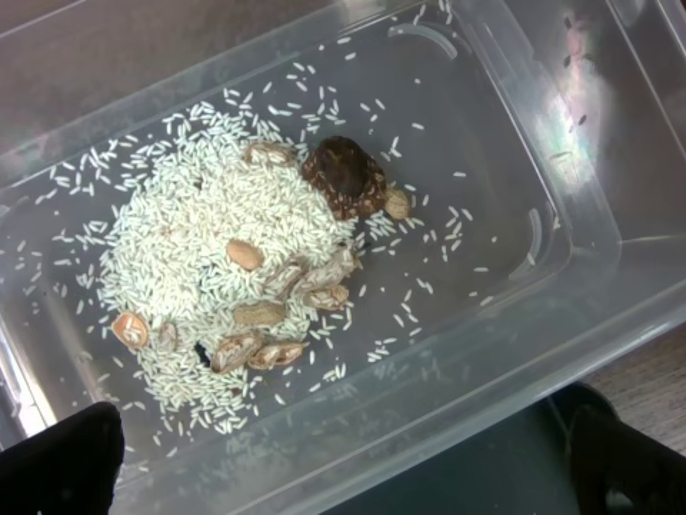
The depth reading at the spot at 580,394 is 232 millimeters.
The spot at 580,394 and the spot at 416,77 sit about 183 millimeters from each other.
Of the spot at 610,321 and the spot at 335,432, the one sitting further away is the spot at 335,432.
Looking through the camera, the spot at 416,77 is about 245 millimeters away.
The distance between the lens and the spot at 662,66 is 160 millimeters.
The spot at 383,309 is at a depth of 235 millimeters.
